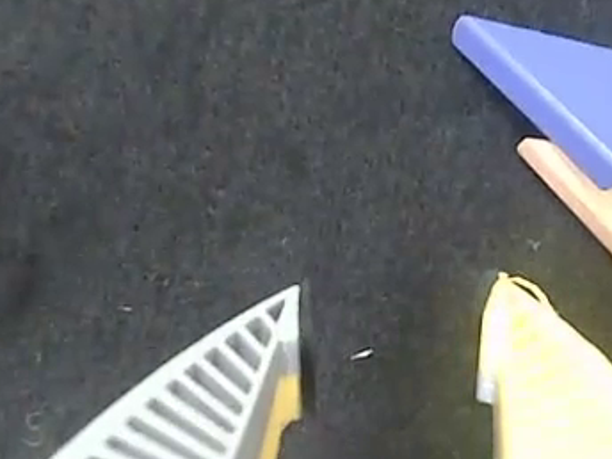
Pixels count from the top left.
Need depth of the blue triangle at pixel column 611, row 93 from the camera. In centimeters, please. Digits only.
16.4

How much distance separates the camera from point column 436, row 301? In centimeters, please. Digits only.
16.4

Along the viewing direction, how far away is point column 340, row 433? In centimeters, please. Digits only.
16.0

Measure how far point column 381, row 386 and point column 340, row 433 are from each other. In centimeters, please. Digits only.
1.2

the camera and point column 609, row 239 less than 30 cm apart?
Yes.

